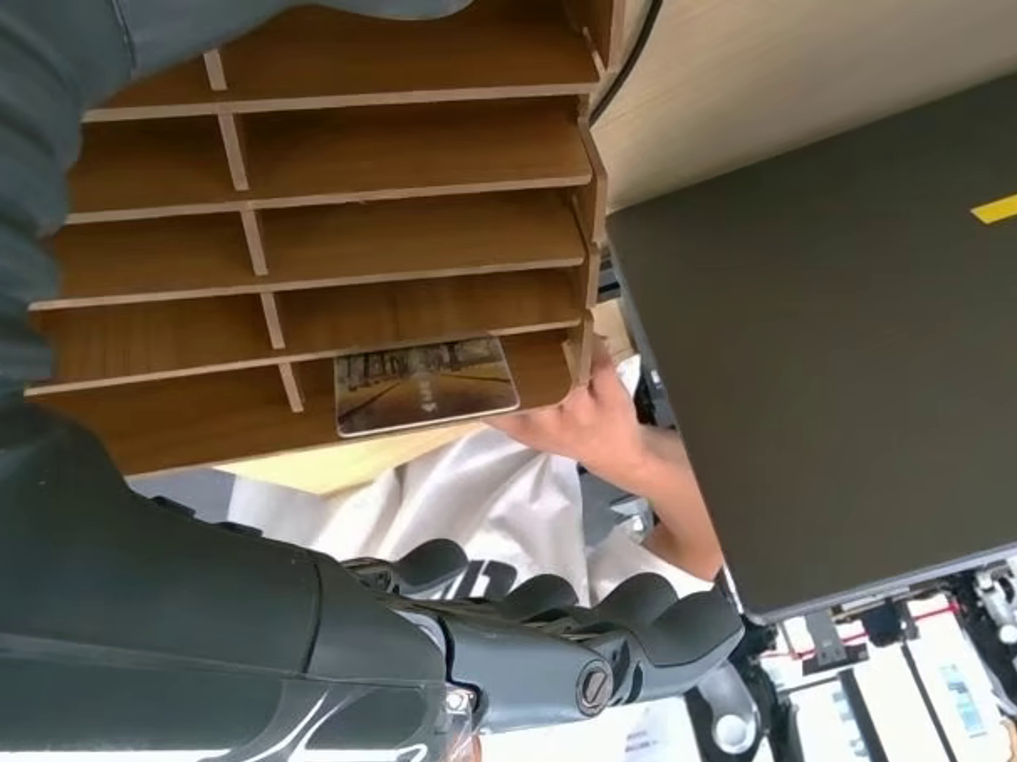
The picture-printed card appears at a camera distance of 23 cm.
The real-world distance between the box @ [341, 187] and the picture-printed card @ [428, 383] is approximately 6 cm.
